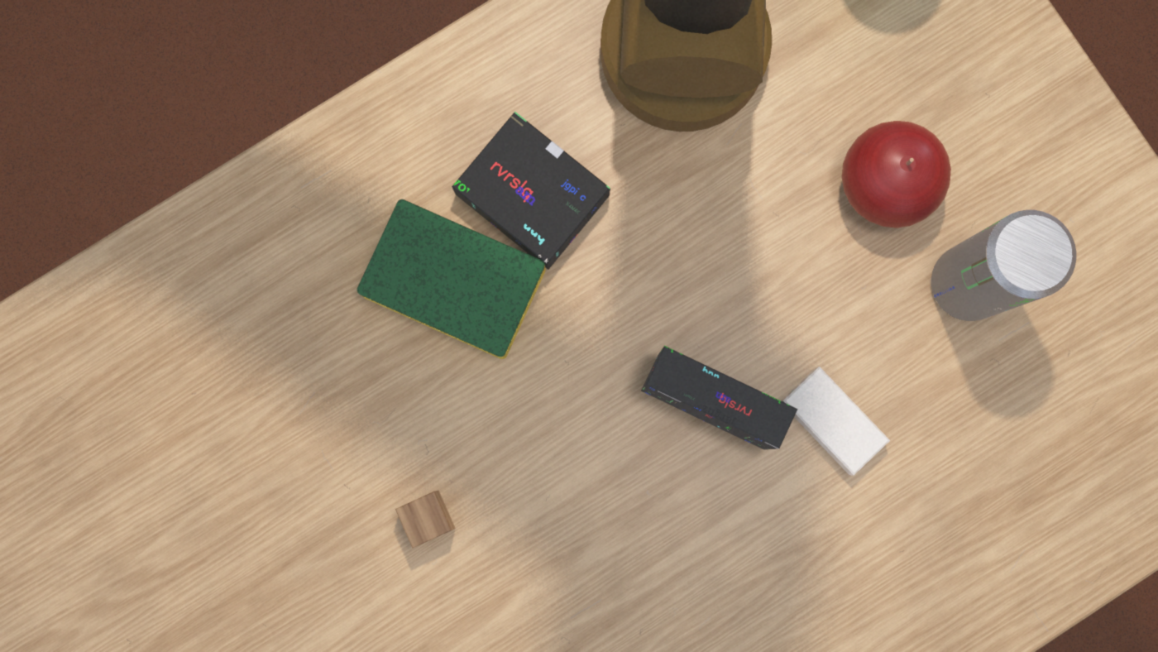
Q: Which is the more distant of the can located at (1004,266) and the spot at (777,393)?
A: The spot at (777,393)
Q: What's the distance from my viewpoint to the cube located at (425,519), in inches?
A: 34.2 in
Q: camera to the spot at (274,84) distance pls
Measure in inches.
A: 73.3 in
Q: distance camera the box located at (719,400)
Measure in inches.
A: 32.7 in
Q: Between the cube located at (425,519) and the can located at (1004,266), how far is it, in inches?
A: 15.6 in
